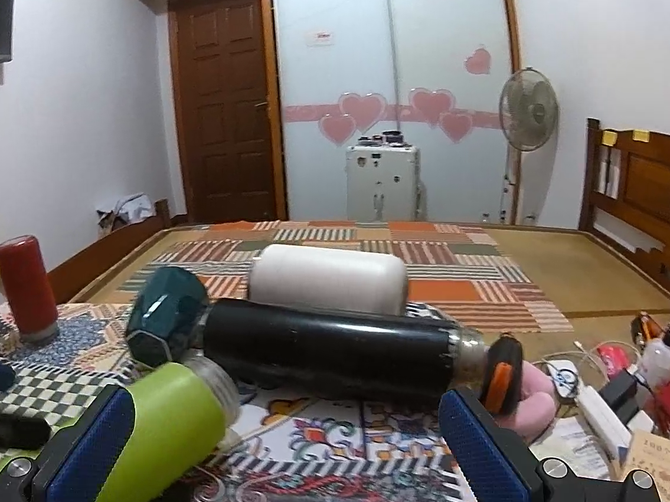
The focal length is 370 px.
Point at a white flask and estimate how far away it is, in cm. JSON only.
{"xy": [328, 282], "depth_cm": 29.3}
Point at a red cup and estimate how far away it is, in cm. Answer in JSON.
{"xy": [27, 288], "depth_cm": 33.3}
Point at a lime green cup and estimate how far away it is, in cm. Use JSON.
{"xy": [154, 430], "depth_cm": 17.6}
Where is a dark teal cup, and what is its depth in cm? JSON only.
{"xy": [166, 318], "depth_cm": 30.0}
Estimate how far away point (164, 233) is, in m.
1.42
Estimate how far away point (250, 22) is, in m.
2.21
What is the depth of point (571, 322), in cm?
62.1
